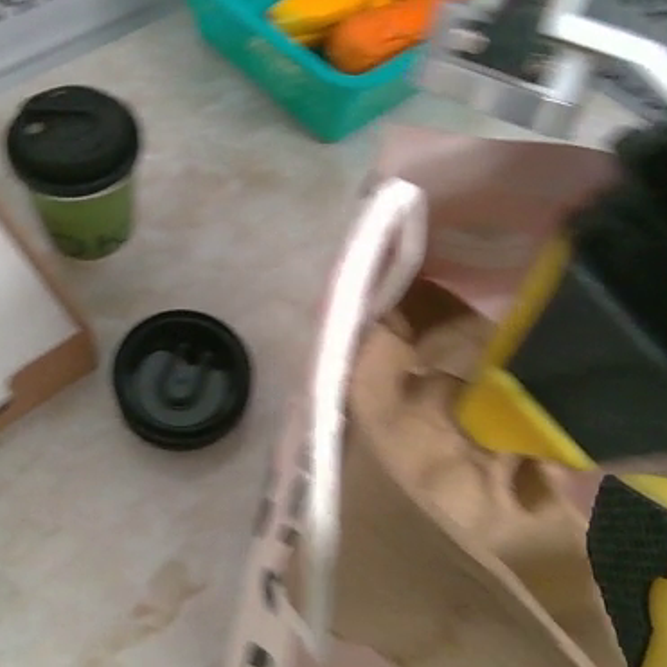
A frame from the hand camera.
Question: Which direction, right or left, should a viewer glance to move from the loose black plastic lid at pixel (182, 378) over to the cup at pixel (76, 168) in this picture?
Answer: left

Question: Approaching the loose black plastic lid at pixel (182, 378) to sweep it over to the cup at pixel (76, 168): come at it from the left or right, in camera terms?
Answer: right

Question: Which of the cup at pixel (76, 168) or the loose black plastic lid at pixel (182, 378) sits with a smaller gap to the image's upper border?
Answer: the cup

